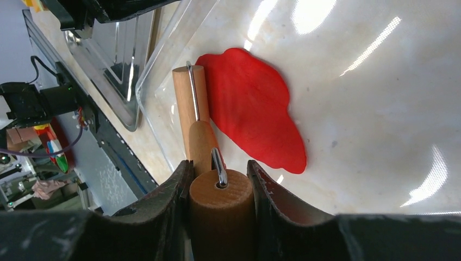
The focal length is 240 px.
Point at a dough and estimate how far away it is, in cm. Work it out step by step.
Pixel: (256, 109)
Edge pixels: (234, 47), (267, 165)
Size in pixels = sqrt((267 - 234)**2 + (165 - 47)**2) = 123 px
True size ~ 10.8 cm
Depth = focal length * true size / size in pixels = 240 * 10.8 / 123 = 21.1 cm
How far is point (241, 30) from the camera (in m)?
0.190
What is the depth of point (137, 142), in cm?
42.4
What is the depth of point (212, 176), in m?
0.111
